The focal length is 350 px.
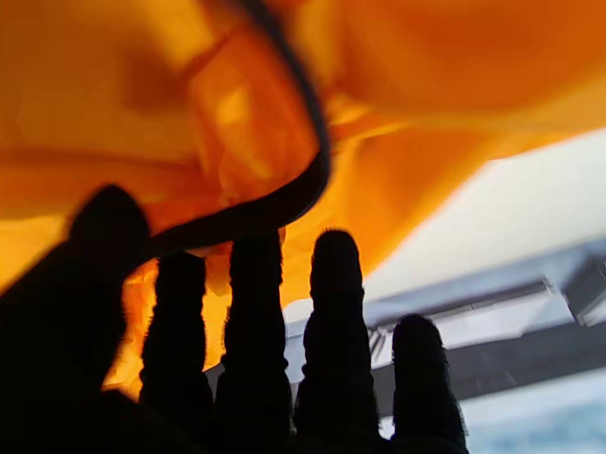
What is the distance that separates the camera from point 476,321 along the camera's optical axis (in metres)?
0.447

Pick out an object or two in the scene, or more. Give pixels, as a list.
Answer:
- orange cover (40, 127)
- hem (286, 202)

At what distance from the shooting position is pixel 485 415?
0.424 m

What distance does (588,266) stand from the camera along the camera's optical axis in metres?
0.427

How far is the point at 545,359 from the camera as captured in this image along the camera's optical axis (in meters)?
0.441

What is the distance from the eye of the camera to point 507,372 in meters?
0.440

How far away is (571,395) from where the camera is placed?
42.3 centimetres

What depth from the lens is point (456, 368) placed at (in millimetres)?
447

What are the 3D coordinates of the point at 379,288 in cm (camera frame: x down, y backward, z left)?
(7.5, -42.5, -9.1)

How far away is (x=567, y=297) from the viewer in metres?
0.435

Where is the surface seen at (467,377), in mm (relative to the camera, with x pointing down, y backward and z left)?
(187, -442, -202)
